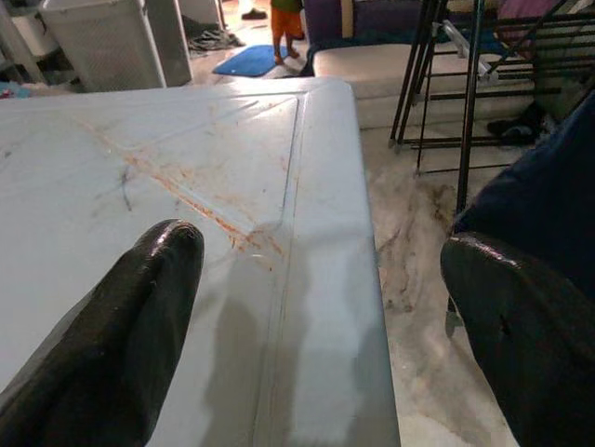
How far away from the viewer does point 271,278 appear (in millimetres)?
144

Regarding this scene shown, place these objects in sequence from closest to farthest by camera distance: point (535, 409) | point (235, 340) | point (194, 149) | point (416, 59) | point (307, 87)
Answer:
point (535, 409)
point (235, 340)
point (194, 149)
point (307, 87)
point (416, 59)

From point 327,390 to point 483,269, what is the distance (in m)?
0.057

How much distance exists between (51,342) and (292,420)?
6.9cm

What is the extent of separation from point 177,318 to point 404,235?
1.211m

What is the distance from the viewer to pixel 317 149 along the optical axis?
206mm

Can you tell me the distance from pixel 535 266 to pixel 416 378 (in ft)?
2.891

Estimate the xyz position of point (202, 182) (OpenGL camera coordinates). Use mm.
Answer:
(-51, 21, -193)

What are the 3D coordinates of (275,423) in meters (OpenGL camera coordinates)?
(-0.007, -0.055, -0.105)

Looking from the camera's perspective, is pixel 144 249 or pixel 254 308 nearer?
pixel 144 249

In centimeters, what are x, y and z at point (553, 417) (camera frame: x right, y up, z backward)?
(4.3, -3.3, -6.4)

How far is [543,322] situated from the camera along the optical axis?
0.066 m

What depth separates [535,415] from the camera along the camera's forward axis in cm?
6.8

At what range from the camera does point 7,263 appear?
0.162 m

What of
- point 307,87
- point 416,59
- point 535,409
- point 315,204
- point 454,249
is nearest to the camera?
point 535,409

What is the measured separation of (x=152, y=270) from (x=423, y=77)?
4.215 feet

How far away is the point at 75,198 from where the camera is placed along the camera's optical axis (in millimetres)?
193

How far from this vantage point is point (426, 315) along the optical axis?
0.998 metres

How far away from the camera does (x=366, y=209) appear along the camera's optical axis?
0.169 m

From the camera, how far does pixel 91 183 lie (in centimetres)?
20.1

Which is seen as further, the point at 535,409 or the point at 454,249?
the point at 454,249

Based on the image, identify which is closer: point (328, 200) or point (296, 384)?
point (296, 384)

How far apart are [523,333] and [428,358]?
36.04 inches
